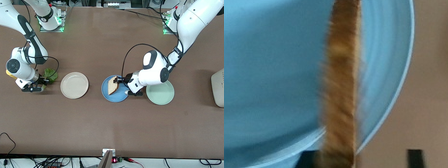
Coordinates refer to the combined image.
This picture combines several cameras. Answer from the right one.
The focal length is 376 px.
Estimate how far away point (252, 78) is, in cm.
23.3
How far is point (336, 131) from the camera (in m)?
0.149
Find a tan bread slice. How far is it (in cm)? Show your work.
Pixel: (339, 113)
Opposite edges: (323, 115), (357, 116)
Apparent span = sqrt((357 - 323)**2 + (116 - 115)**2) = 34 px
Physical span ~ 1.4 cm
Depth = focal length * physical span / apparent span = 376 * 1.4 / 34 = 15.5 cm
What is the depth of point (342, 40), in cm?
15.7
